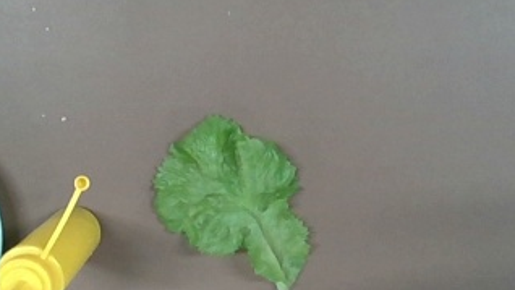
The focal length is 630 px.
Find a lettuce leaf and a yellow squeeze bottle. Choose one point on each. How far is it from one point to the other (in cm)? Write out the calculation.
Lettuce leaf: at (224, 183), depth ≈ 54.2 cm
Yellow squeeze bottle: at (39, 266), depth ≈ 41.3 cm
Gap across the image ≈ 13.7 cm
Depth gap = 54.2 - 41.3 = 12.9 cm
Straight-line distance = sqrt(gap across the image^2 + depth gap^2) = sqrt(13.7^2 + 12.9^2) = 18.8 cm
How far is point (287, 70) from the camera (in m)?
0.533
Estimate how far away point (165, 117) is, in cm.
54.3
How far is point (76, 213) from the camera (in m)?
0.523
